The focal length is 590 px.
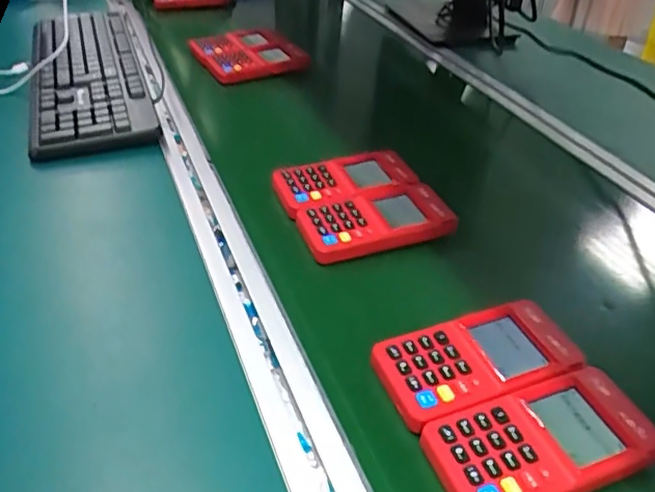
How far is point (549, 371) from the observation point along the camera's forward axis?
1.339ft

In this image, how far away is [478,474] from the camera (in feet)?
1.12

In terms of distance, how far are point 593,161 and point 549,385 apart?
1.244ft

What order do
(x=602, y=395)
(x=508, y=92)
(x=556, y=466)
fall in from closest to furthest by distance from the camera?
(x=556, y=466), (x=602, y=395), (x=508, y=92)

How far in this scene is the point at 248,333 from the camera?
0.46m

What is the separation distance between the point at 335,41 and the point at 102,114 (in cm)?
107.7

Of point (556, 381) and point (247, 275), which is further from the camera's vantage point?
point (247, 275)

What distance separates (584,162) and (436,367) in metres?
0.40

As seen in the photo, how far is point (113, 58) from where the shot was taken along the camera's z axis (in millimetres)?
827

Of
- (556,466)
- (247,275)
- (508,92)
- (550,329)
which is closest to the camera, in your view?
(556,466)

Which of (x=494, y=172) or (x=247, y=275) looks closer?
(x=247, y=275)

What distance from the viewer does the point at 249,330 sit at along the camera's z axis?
458 mm

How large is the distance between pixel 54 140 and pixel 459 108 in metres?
0.60

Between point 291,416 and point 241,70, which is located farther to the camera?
point 241,70

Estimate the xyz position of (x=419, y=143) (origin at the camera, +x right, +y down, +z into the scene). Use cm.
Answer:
(19.2, -21.2, 122.6)

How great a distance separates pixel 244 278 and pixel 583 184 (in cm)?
44.6

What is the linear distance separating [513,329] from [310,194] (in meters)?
0.24

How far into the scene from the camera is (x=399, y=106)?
1.23 metres

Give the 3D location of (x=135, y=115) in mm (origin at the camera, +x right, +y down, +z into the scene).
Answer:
(-223, -151, 685)

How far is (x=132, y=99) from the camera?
71.8cm

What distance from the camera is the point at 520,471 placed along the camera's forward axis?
34.2 centimetres

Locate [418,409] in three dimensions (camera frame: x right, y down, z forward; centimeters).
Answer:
(5.9, 10.5, 38.2)

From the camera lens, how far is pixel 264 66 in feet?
2.85
